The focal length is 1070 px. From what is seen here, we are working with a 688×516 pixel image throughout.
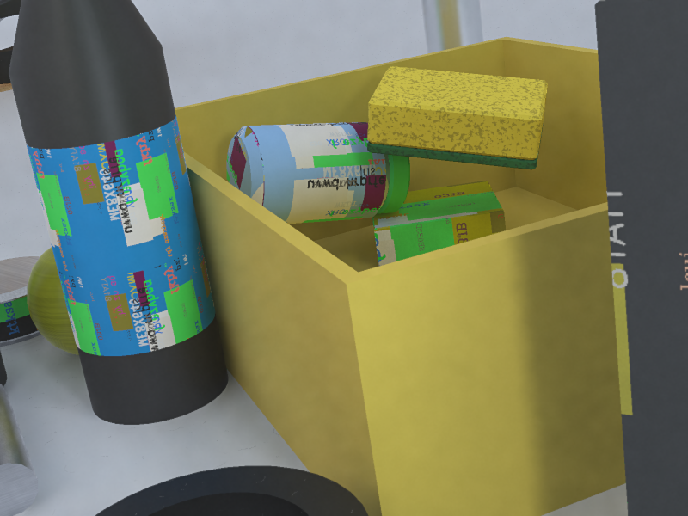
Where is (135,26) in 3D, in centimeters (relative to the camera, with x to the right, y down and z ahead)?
(-10.1, -11.2, 51.7)

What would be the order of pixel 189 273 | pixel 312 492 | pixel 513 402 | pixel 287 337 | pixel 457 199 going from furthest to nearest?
1. pixel 457 199
2. pixel 189 273
3. pixel 287 337
4. pixel 513 402
5. pixel 312 492

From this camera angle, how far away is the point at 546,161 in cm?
79.8

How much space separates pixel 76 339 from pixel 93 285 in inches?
1.68

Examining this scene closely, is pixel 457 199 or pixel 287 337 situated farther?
pixel 457 199

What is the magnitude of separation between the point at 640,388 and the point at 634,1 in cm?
12.0

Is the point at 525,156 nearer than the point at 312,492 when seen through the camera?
No

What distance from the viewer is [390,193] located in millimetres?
709

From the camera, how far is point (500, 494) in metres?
0.421

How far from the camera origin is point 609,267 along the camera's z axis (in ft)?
1.354

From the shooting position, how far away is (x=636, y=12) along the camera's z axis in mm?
296

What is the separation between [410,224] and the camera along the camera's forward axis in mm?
711

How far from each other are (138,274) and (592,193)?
357 millimetres

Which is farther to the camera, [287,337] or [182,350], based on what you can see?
[182,350]

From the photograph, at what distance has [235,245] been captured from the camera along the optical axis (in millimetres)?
513

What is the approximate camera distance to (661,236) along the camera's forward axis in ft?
1.037

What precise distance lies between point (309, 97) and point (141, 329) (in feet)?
0.920

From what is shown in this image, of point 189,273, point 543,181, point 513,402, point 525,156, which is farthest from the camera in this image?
point 543,181

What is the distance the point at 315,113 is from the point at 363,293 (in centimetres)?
41.3

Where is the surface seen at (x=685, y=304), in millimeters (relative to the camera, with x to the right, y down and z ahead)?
(102, 14, 320)

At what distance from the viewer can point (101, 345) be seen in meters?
0.548

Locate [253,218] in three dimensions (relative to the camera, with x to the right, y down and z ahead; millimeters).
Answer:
(-40, -17, 468)

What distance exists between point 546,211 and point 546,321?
386 millimetres
